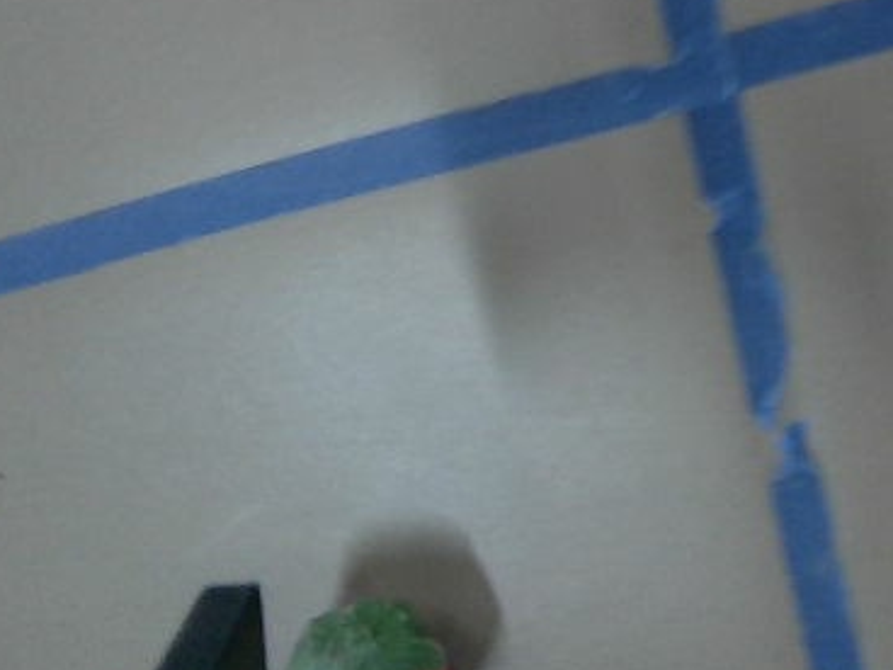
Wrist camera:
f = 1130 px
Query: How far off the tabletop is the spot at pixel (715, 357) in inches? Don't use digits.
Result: zero inches
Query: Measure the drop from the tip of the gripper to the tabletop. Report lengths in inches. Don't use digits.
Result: two inches
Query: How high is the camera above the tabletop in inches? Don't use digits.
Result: eight inches
